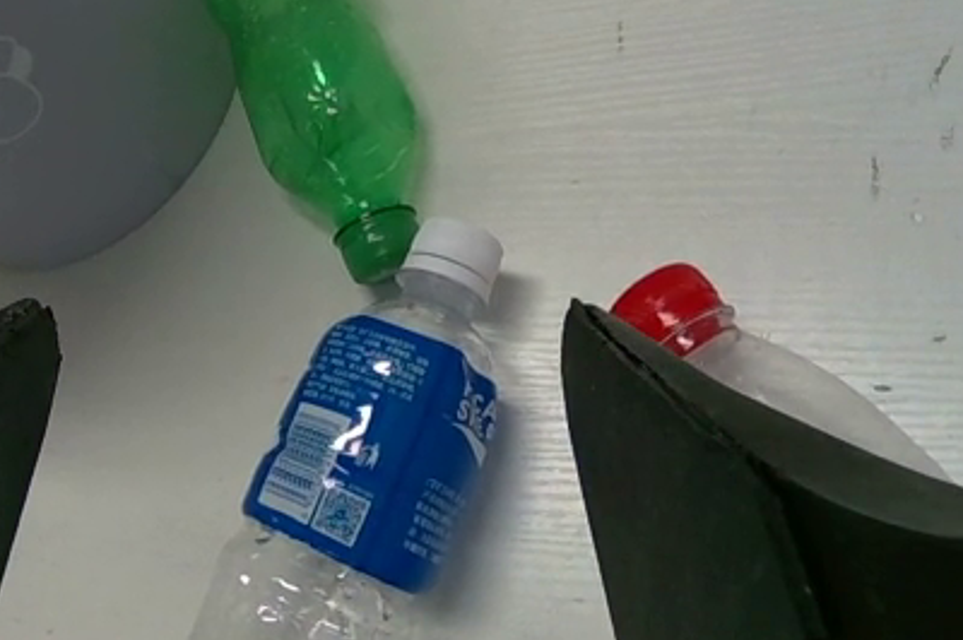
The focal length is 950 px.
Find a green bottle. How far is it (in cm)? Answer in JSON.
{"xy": [323, 87], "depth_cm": 35.9}
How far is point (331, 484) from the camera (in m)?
0.270
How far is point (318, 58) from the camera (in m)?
0.363
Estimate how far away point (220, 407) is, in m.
0.370
